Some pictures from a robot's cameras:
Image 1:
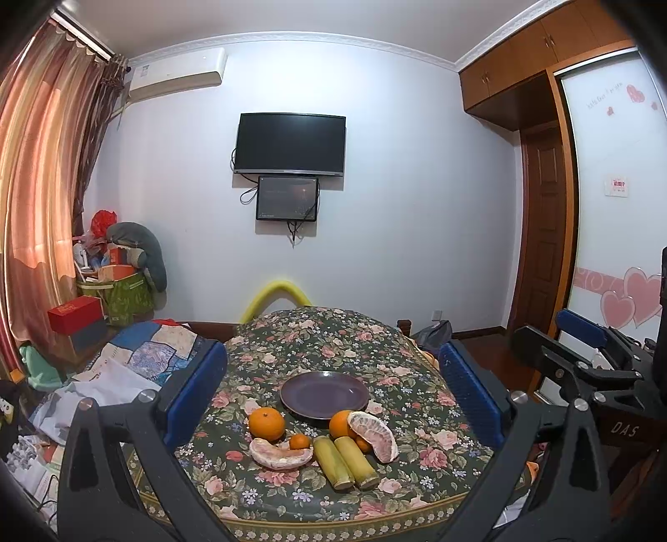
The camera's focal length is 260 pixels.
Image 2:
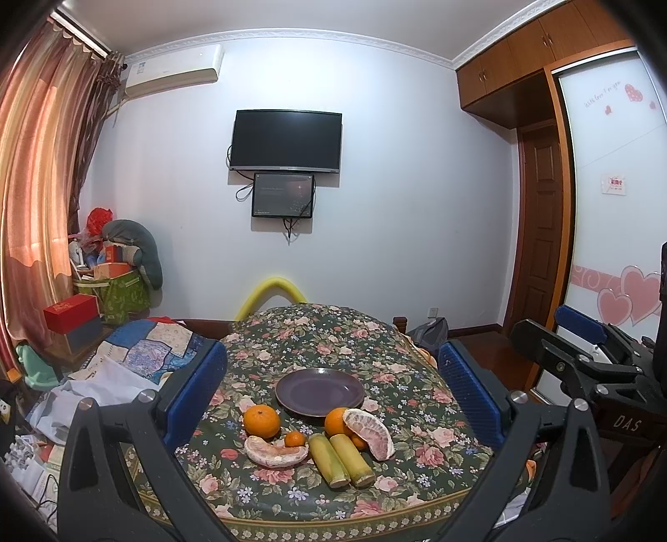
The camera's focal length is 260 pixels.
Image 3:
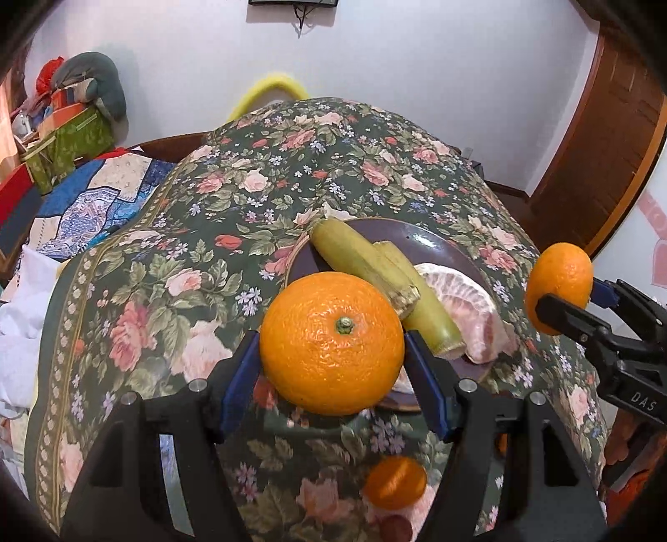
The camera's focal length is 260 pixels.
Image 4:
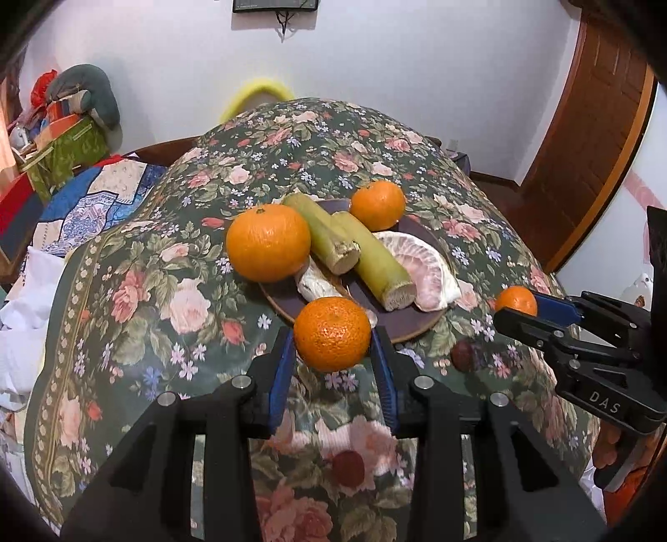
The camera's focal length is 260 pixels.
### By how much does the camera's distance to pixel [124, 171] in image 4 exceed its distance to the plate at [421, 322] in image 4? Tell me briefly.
Roughly 0.38m farther from the camera.

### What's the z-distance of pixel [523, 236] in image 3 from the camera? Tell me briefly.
Depth: 0.38m.

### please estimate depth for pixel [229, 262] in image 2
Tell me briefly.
Close to 1.67m.

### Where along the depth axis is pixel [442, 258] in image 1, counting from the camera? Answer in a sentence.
Its depth is about 1.92m.

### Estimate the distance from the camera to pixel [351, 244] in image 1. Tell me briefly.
Close to 1.78m.

